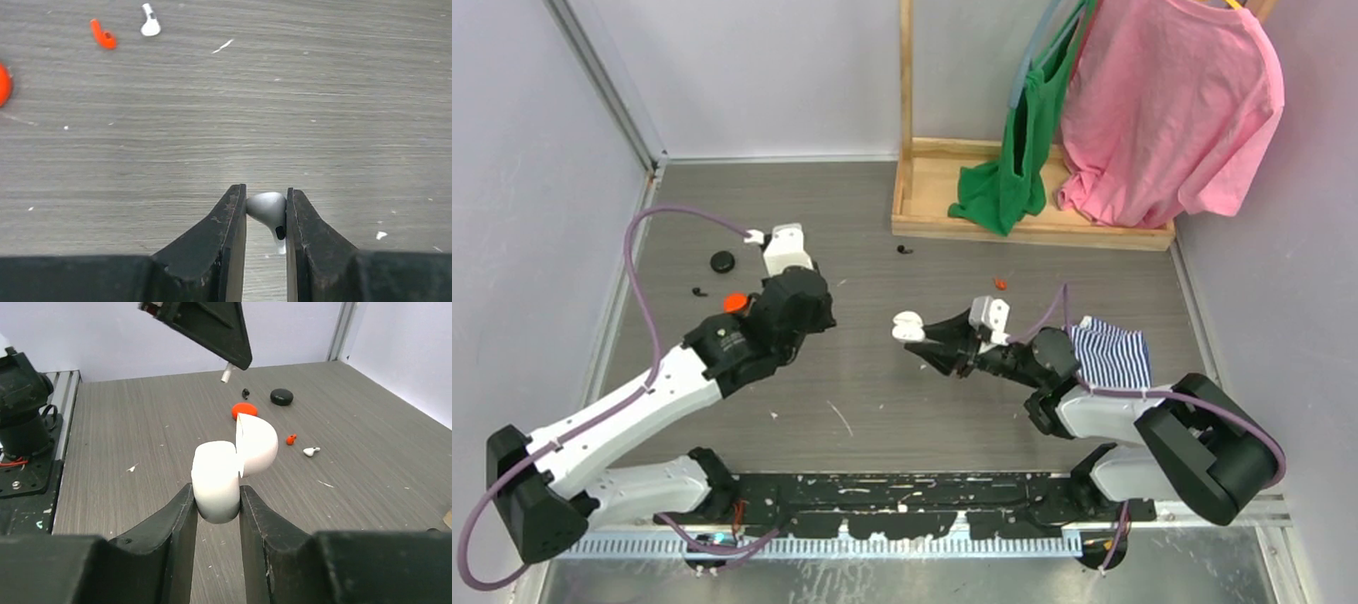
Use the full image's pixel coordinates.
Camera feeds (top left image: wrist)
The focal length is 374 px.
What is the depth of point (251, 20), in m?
0.37
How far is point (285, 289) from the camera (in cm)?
34.0
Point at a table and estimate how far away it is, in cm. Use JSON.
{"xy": [250, 113], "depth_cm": 35.6}
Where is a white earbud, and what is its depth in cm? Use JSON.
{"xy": [270, 206], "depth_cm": 14.5}
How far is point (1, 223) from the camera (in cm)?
29.8
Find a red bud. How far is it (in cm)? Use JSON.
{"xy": [103, 34], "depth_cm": 32.8}
